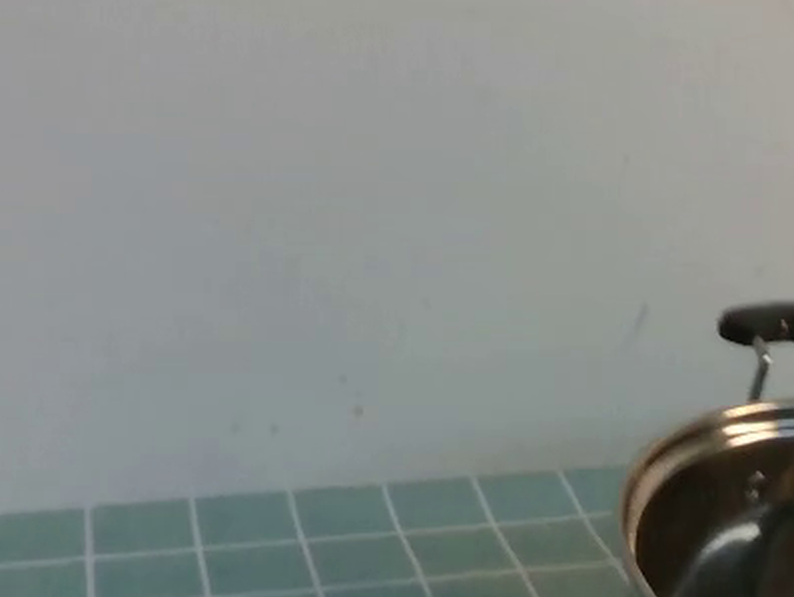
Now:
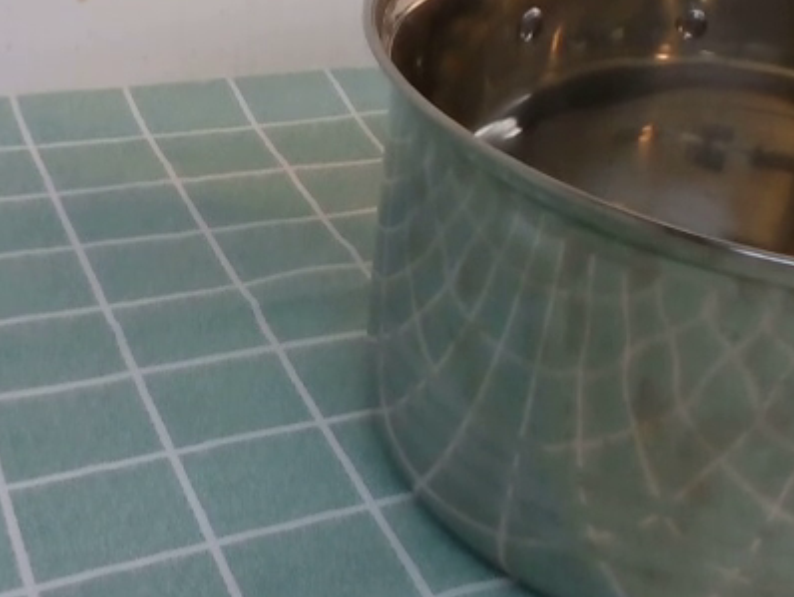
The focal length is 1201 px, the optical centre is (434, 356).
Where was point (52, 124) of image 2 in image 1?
[321, 519]
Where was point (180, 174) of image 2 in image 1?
[426, 573]
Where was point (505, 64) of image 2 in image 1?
[730, 520]
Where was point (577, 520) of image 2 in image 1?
out of view
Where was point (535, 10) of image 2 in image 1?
[760, 474]
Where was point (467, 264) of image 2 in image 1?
out of view
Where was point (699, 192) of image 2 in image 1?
out of view
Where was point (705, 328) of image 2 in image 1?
out of view
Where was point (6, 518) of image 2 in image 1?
out of view
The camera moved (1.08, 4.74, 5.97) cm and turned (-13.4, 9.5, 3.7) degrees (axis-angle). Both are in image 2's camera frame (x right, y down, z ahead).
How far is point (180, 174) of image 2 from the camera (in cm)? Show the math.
Same point in image 1: (426, 573)
Lens distortion: small
With the camera's turn undone = (426, 573) rotated by (13.4, -9.5, -3.7) degrees = (231, 297)
Parallax in y = 297 - 174 = 123 px
Pixels from centre = 297 - 356 = -59 px
Depth = (focal length * move down - pixels from centre * move ahead) / parallax = (1201 * 4.74 - (-59) * 5.97) / 123 = (5692.74 - (-352.23)) / 123 = 6044.97 / 123 = 49.1 cm
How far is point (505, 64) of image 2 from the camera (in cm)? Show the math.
Same point in image 1: (730, 520)
Lens distortion: small
With the camera's turn undone = (730, 520) rotated by (13.4, -9.5, -3.7) degrees = (525, 224)
Parallax in y = 224 - 64 = 160 px
Pixels from centre = 224 - 356 = -132 px
Depth = (focal length * move down - pixels from centre * move ahead) / parallax = (1201 * 4.74 - (-132) * 5.97) / 160 = (5692.74 - (-788.04)) / 160 = 6480.78 / 160 = 40.5 cm
